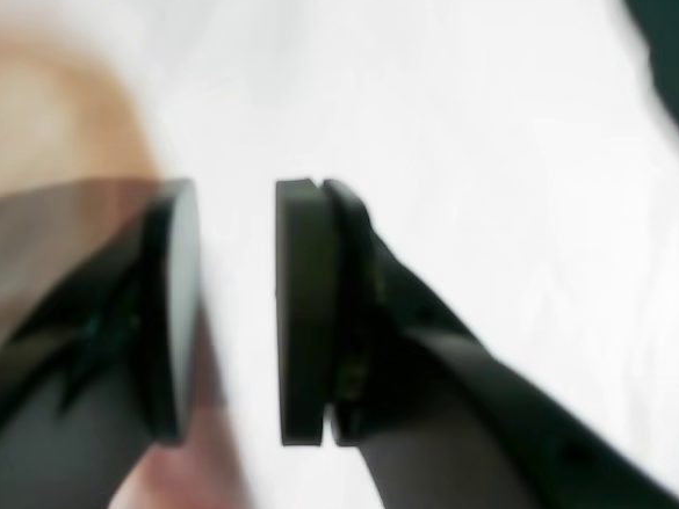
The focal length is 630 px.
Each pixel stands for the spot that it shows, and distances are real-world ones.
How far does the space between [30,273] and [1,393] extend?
0.050 m

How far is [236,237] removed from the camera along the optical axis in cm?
14.2

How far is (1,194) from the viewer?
0.102 metres

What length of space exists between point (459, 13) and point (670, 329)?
241 millimetres

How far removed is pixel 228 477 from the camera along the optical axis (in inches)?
5.66

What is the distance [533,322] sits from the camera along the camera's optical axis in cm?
25.2

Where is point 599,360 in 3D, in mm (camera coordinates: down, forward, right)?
(47, 299, 113)

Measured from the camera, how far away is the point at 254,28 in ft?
0.471

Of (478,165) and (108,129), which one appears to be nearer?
(108,129)

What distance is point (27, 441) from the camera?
64 millimetres

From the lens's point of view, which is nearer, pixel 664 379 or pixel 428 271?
pixel 428 271

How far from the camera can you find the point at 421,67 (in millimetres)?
193

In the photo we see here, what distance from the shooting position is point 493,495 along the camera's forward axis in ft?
0.218

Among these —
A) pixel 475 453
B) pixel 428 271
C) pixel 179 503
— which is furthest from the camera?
pixel 428 271

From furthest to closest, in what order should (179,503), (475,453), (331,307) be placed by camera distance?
(179,503) > (331,307) > (475,453)

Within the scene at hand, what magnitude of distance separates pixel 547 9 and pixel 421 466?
0.219 m

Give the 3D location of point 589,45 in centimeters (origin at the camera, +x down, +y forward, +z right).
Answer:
(-8.8, 28.3, 10.4)

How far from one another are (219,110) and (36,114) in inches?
1.65

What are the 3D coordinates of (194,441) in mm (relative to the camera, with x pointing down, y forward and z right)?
(41, 136, -32)

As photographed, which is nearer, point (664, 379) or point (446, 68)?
point (446, 68)

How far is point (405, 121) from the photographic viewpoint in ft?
0.617

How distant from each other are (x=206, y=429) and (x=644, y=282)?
26.8 cm

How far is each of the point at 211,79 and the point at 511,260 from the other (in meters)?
0.142
